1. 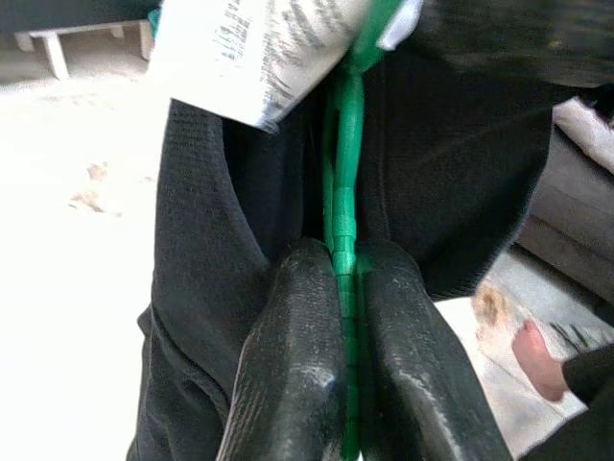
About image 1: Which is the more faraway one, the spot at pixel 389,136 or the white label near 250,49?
the spot at pixel 389,136
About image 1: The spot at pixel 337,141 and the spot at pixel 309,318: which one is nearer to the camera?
the spot at pixel 309,318
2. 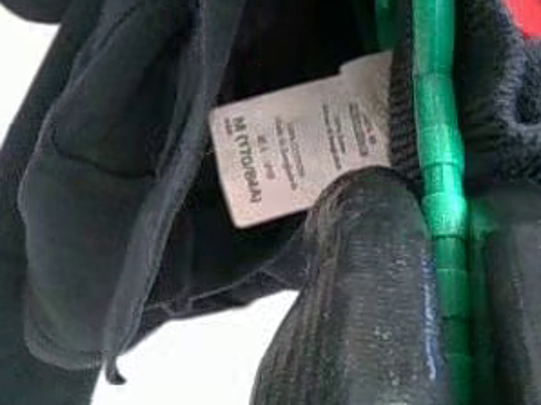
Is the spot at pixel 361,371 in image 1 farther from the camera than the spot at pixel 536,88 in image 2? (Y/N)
N
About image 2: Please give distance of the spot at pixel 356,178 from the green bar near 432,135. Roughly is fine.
1 centimeter
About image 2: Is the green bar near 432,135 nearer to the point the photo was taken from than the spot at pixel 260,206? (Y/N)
Y
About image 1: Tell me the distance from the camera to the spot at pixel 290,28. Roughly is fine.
7 centimeters
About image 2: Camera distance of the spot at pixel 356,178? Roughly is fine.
9 centimeters
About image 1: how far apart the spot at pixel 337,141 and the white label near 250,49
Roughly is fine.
3 centimeters
